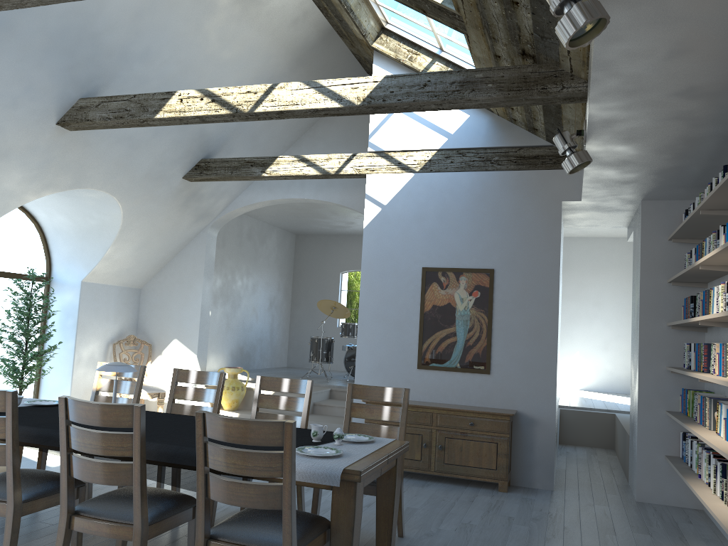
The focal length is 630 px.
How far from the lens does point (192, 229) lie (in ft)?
28.5

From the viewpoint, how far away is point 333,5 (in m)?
6.26

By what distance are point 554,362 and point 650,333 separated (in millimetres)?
894

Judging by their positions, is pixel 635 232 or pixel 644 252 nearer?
pixel 644 252

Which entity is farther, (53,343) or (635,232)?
(53,343)

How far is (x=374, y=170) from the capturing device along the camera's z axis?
6.84 meters

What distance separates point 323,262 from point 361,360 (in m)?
7.36

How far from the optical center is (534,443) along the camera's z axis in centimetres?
603

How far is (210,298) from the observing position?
9011 millimetres

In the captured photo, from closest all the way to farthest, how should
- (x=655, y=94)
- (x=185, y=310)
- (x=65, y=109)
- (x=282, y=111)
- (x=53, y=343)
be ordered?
(x=655, y=94) < (x=282, y=111) < (x=65, y=109) < (x=53, y=343) < (x=185, y=310)

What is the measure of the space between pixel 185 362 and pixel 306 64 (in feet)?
14.2

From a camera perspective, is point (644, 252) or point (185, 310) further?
point (185, 310)

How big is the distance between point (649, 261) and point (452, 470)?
2.68m

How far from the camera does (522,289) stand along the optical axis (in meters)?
6.22

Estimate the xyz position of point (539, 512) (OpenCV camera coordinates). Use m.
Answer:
(1.43, 1.96, 5.14)

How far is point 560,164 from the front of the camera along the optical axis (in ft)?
20.5

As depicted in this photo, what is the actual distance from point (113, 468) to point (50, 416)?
4.45ft

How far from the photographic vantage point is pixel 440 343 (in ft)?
21.0

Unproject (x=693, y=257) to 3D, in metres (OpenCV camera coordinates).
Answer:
(2.75, -0.13, 5.25)

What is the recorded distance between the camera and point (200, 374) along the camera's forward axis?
198 inches

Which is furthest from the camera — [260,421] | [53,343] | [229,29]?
[53,343]

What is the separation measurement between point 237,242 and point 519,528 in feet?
26.9

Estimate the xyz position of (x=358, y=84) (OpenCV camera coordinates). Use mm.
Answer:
(-41, -1442, 4836)
